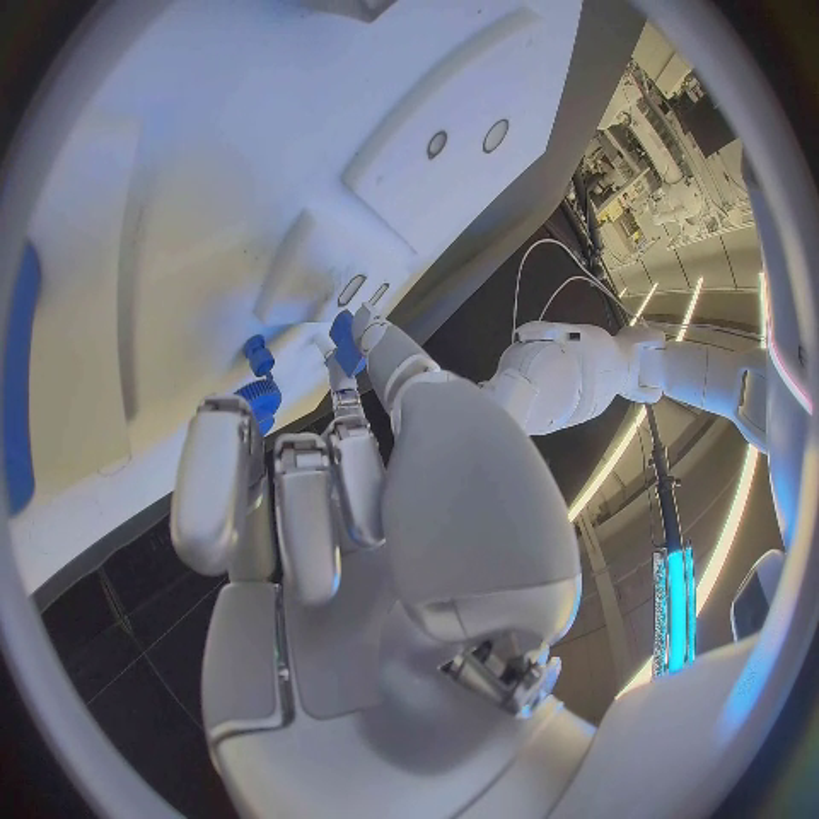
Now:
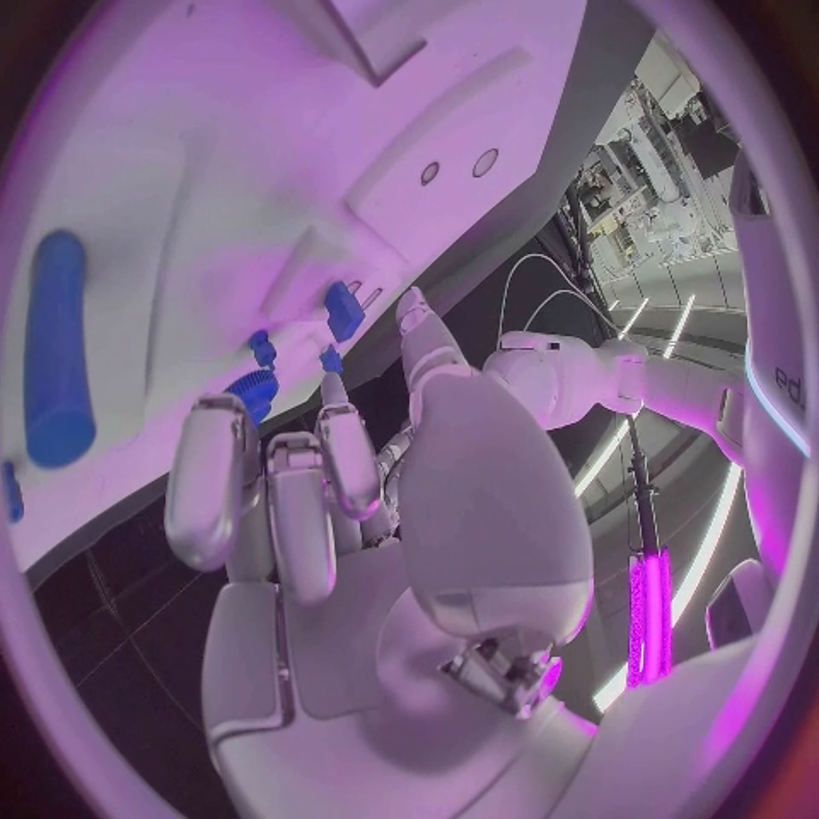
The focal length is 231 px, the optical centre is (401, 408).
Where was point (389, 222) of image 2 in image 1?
[394, 204]
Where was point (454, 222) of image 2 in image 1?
[465, 206]
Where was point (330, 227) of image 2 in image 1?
[326, 212]
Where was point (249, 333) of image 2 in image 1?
[244, 340]
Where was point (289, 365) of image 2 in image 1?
[290, 374]
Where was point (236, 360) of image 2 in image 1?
[230, 372]
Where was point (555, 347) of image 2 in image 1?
[575, 336]
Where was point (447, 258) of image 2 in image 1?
[458, 248]
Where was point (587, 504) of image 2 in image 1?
[605, 498]
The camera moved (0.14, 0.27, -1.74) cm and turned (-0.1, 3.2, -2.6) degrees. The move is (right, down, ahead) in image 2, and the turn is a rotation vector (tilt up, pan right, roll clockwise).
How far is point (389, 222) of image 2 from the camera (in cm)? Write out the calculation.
Same point in image 1: (394, 204)
Lens distortion: too large to triangulate
Estimated depth ≈ 11.7 cm
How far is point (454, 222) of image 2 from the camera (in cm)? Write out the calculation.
Same point in image 1: (465, 206)
Lens distortion: too large to triangulate
Estimated depth ≈ 17.0 cm
